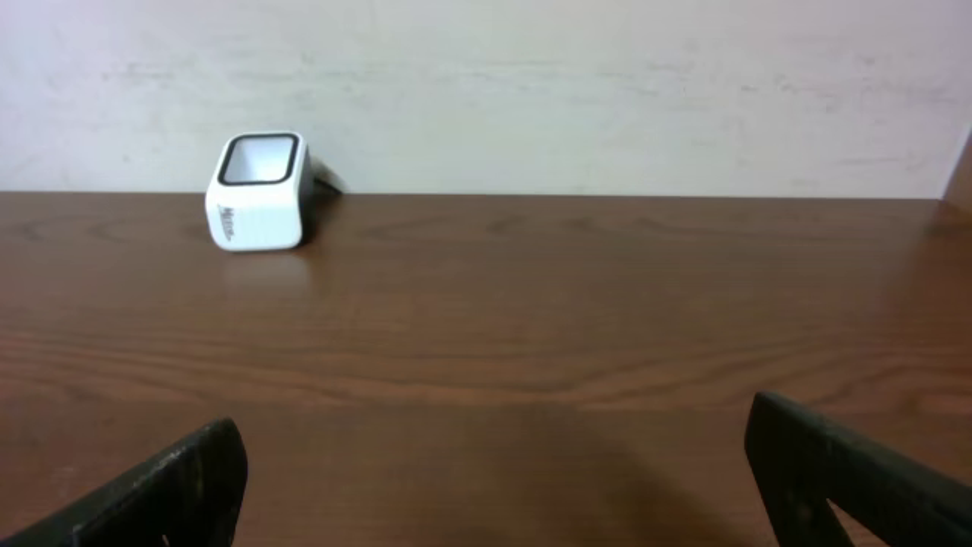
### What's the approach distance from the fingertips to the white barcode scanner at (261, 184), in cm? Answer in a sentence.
The axial distance from the jaws to the white barcode scanner at (261, 184) is 38.5 cm.

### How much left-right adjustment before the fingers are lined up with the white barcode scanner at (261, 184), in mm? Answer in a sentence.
Seen from the wrist camera, the white barcode scanner at (261, 184) is offset from the fingertips by 211 mm to the left.

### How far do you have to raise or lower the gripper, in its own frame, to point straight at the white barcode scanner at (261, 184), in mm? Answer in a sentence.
The gripper's vertical error to the white barcode scanner at (261, 184), expressed in its own frame, is 47 mm down.

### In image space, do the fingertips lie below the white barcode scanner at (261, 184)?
Yes.

